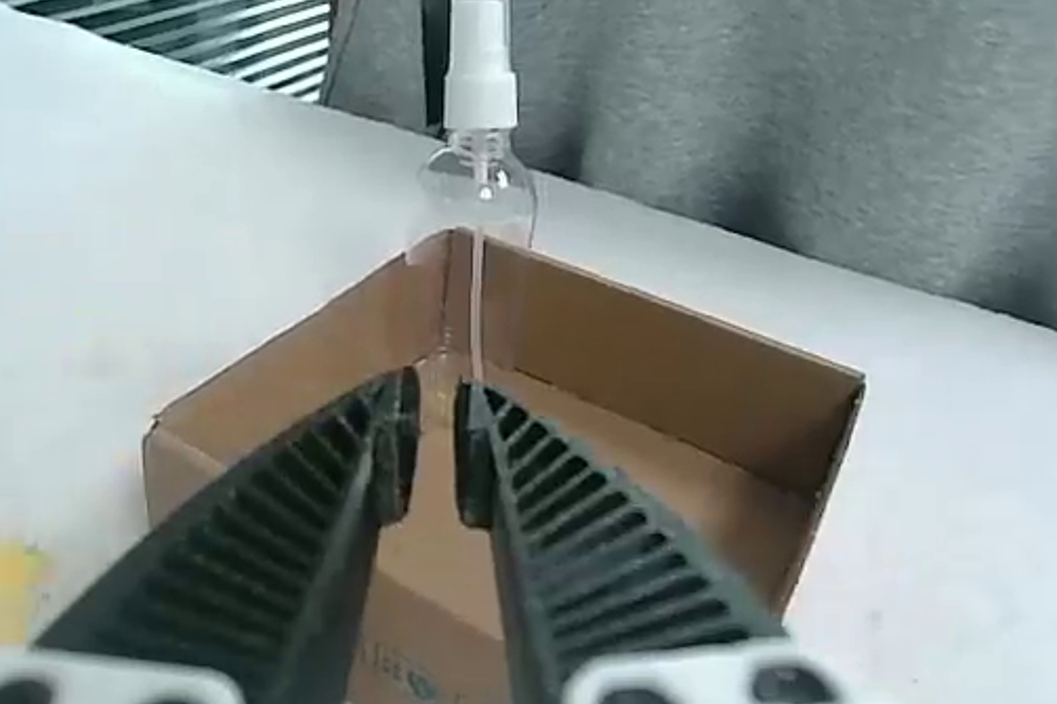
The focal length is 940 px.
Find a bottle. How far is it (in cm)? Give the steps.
Pixel: (478, 185)
Edges: (421, 187), (535, 183)
Apparent span = √((535 − 421)² + (187 − 183)²) = 114 px
Real span ≈ 3.8 cm
Depth = focal length × real span ÷ apparent span = 940 × 3.8 ÷ 114 = 31.3 cm
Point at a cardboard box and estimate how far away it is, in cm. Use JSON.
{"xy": [730, 425], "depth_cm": 32.4}
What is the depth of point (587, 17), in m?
0.498
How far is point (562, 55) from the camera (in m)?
0.516
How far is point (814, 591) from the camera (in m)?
0.286
